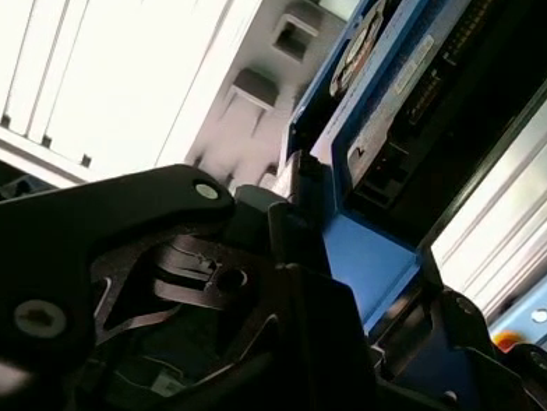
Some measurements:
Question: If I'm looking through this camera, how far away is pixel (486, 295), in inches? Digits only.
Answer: 22.6

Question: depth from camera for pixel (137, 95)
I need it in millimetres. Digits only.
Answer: 513

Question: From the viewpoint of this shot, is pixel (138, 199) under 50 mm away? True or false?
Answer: False.

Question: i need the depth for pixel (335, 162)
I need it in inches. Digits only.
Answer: 6.2

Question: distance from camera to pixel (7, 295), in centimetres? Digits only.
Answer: 7.1

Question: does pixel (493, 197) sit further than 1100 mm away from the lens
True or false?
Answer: False.

